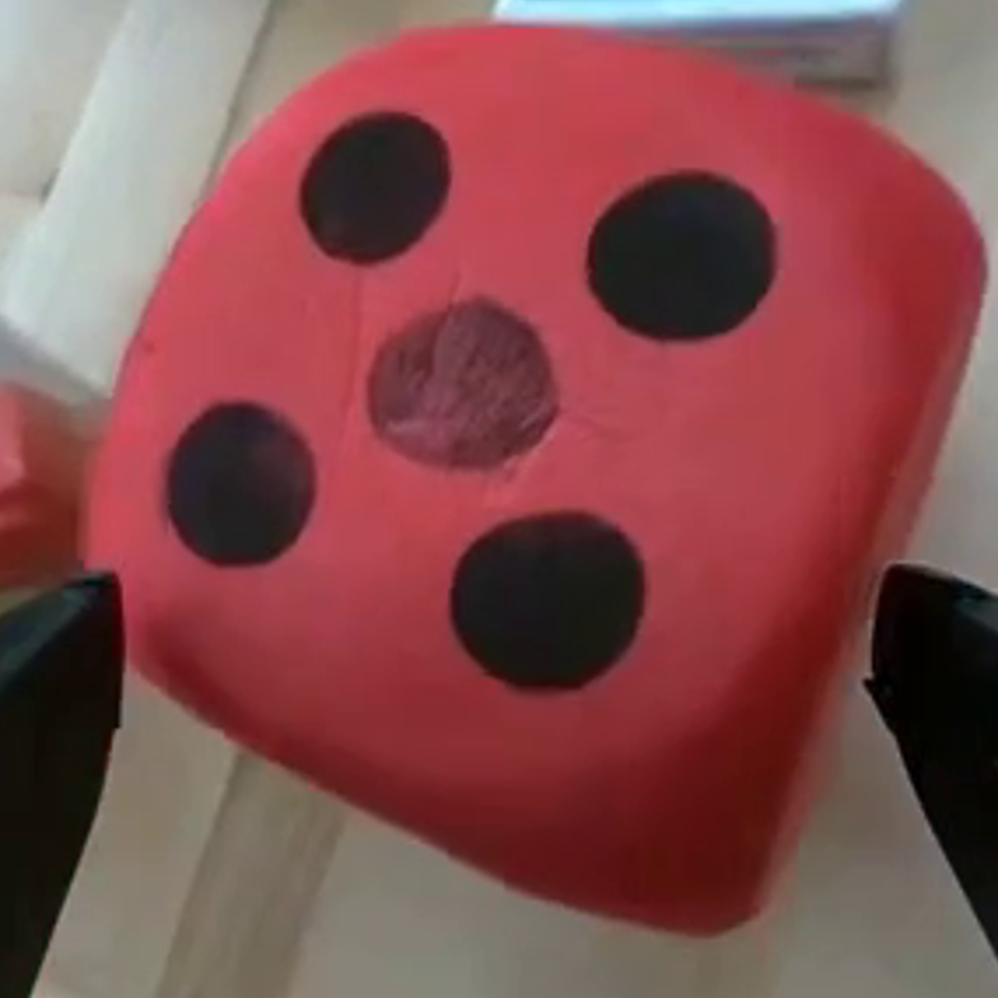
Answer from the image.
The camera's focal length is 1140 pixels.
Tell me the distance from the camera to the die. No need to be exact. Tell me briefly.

Depth: 10 cm.

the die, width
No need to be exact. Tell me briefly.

About 8 cm.

